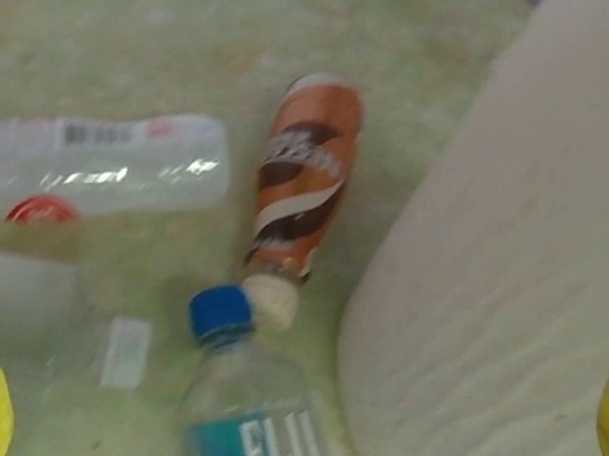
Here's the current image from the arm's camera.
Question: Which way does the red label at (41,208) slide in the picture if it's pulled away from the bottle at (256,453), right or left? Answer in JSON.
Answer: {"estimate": "left"}

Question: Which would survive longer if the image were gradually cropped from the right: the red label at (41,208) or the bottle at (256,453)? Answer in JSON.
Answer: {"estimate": "the red label"}

